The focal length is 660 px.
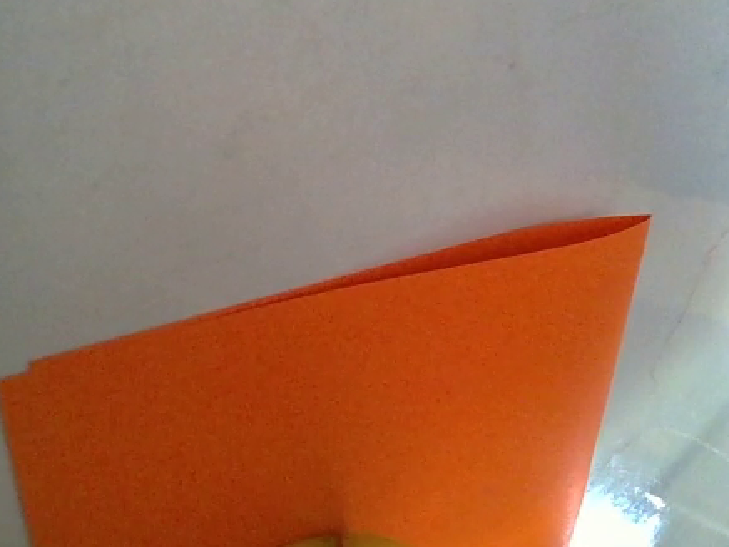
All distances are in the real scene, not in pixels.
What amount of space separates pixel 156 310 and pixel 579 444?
3.73 inches

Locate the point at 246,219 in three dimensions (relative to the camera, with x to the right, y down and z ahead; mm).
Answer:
(-12, -5, 66)

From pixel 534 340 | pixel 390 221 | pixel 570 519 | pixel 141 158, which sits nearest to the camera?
pixel 141 158

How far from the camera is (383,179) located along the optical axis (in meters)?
0.078

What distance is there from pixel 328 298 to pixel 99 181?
30 millimetres

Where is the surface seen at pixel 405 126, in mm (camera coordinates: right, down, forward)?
(5, -17, 79)

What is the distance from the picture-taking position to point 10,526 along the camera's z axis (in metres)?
0.057

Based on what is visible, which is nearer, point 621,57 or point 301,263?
point 301,263

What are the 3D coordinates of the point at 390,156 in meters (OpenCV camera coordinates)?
(0.003, -0.014, 0.078)

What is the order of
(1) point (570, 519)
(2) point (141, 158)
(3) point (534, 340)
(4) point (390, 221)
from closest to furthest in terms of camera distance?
(2) point (141, 158) < (4) point (390, 221) < (3) point (534, 340) < (1) point (570, 519)

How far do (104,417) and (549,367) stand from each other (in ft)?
0.245

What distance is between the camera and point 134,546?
67 mm

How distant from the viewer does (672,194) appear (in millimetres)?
133

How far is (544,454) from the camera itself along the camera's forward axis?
0.390 feet

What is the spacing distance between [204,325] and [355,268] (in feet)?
0.068

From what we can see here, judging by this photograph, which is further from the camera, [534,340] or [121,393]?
[534,340]

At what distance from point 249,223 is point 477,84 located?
3.7 centimetres

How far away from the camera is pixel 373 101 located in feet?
0.243

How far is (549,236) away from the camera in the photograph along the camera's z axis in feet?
0.343

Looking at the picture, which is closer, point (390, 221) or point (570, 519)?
point (390, 221)

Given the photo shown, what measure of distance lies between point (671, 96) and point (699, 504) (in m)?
0.151

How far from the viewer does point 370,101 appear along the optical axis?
0.074m

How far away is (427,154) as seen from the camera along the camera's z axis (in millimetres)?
82
